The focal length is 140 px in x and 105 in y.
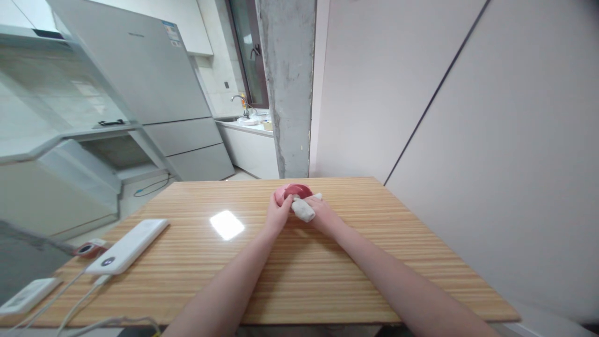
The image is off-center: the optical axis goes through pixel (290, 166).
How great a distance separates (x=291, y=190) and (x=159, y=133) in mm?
1380

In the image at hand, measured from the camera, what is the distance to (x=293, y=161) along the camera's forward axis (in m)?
0.880

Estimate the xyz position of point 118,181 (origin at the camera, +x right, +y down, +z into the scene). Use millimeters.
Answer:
(-2169, 251, 1822)

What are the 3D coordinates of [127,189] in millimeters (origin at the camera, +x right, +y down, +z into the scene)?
(-2047, 387, 1819)

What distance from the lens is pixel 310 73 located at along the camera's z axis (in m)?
0.515

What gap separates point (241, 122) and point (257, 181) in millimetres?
913

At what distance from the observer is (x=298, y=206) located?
344mm

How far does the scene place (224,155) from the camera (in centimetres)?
164.5

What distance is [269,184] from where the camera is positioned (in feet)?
1.956

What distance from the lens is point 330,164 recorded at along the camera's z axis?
819 mm

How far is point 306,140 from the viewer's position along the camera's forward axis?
69.5 centimetres

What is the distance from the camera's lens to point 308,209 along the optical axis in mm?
324

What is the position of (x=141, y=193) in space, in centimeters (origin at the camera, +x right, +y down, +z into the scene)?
(-181.7, 44.1, 176.9)

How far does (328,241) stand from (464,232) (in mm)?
674

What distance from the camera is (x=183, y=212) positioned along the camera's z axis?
50.5cm
